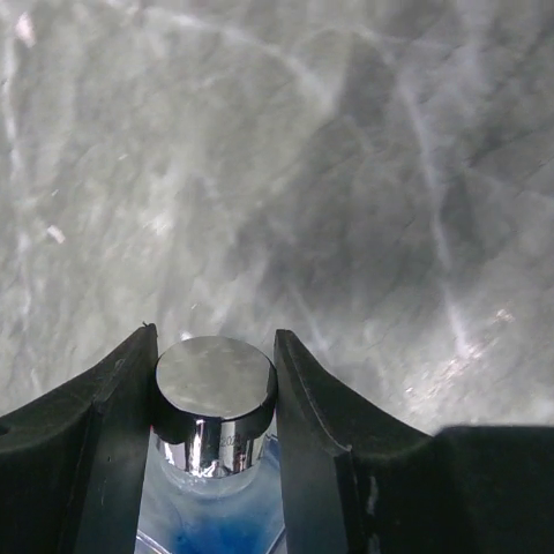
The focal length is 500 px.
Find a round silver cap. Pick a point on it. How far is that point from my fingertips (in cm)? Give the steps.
Where the fingertips would meet: at (215, 337), depth ≈ 14.9 cm
Round silver cap: at (214, 372), depth ≈ 13.3 cm
Ahead = object depth − fingertip depth = 13.3 − 14.9 = -1.6 cm
Right of the fingertips ≈ 0.0 cm
Down from the fingertips ≈ 0.7 cm
Straight-line distance = √(ahead² + right² + down²) = √((-1.6)² + 0.0² + 0.7²) = 1.7 cm
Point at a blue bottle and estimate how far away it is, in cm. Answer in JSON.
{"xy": [214, 404], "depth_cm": 12.4}
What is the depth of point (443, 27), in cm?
11.9
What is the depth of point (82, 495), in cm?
7.1
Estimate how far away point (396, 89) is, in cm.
12.9
